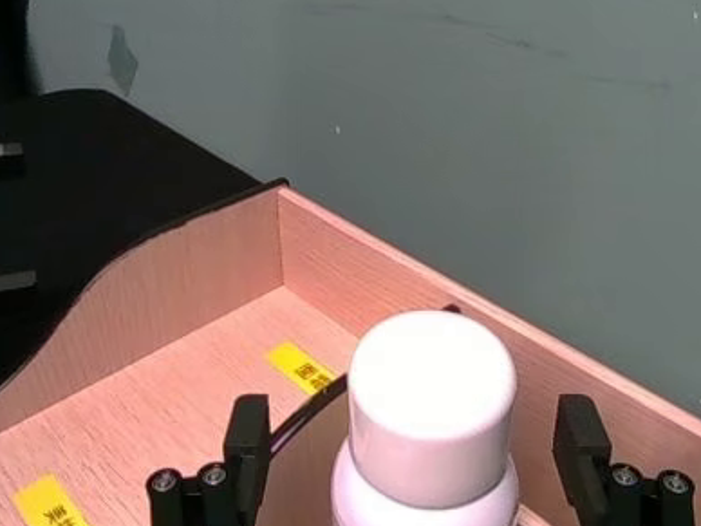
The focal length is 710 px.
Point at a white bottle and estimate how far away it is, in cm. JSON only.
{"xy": [423, 472], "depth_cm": 14.2}
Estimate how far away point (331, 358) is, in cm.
30.3
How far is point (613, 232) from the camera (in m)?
0.381
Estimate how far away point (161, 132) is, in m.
0.700
